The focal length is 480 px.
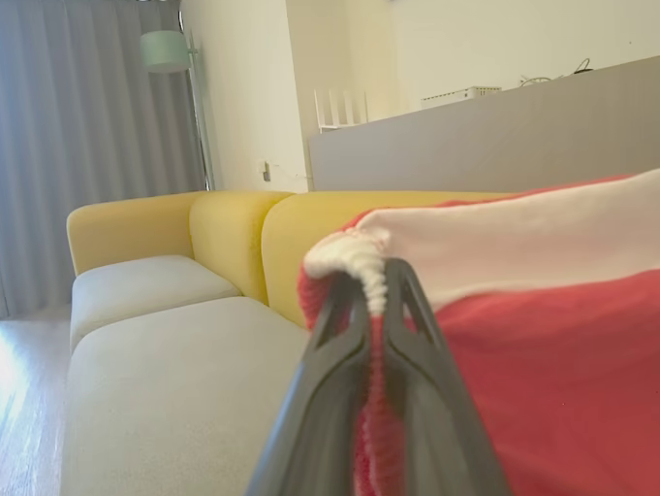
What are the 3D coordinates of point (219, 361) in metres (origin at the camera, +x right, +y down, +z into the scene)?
(-0.239, 0.248, 1.069)

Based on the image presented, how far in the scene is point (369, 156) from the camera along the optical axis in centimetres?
154.6

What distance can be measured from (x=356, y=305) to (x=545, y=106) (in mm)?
970

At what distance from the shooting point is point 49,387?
2.047 meters

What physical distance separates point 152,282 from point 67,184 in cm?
182.3

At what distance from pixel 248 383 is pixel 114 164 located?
3034mm

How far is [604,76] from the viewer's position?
31.00 inches

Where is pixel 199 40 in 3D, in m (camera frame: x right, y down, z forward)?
(-0.885, -1.416, 3.246)

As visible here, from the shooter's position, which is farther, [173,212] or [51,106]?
[51,106]

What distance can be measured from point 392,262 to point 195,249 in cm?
271.3

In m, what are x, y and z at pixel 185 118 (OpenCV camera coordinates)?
(-1.094, -0.989, 3.683)

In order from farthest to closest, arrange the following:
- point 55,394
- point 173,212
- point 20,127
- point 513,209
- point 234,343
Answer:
point 20,127
point 173,212
point 55,394
point 234,343
point 513,209

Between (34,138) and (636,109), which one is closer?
(636,109)

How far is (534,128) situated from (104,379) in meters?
1.071

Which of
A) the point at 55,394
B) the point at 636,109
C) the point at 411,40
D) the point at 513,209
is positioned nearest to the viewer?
the point at 513,209

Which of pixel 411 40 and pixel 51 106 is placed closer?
pixel 411 40

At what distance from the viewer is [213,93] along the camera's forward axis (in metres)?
3.088

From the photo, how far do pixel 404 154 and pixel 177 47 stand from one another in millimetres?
2432

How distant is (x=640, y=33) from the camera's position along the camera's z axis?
96.8cm

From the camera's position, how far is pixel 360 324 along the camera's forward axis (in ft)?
0.273

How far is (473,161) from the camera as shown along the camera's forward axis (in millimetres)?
1112

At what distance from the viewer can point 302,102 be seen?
6.467ft

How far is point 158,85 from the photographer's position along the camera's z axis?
3.582 meters
